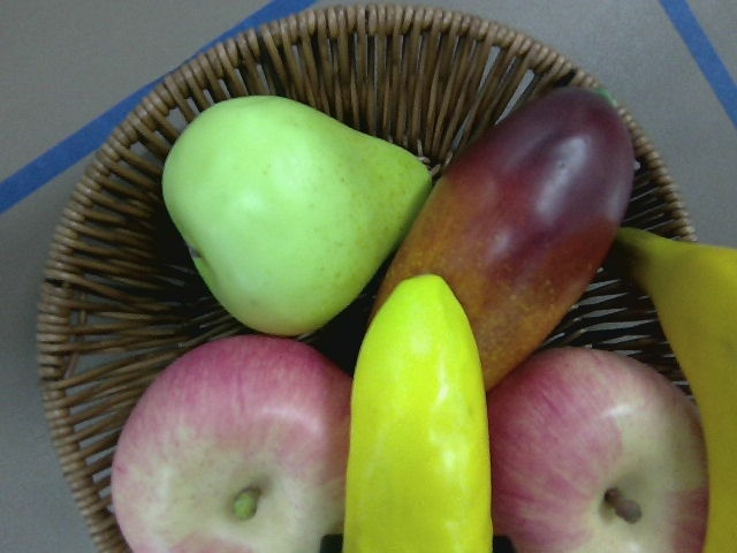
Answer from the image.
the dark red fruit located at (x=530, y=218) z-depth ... 14.9 cm
